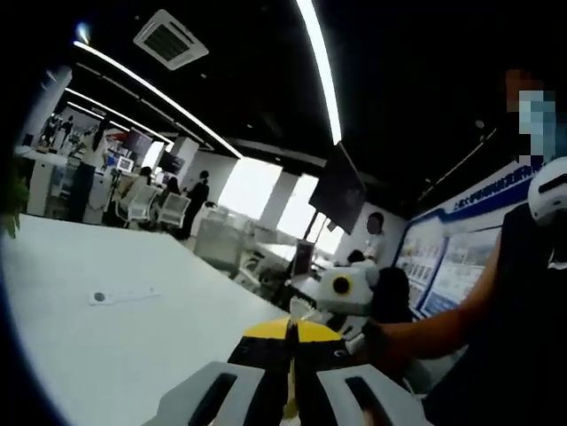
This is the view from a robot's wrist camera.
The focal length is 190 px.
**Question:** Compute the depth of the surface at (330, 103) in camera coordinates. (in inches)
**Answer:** 63.9

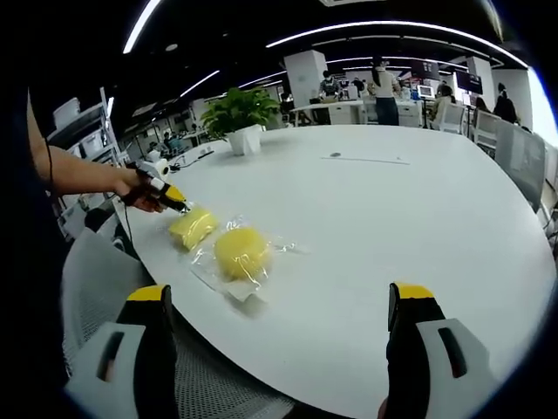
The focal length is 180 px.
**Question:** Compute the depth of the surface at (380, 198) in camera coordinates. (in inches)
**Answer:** 13.1

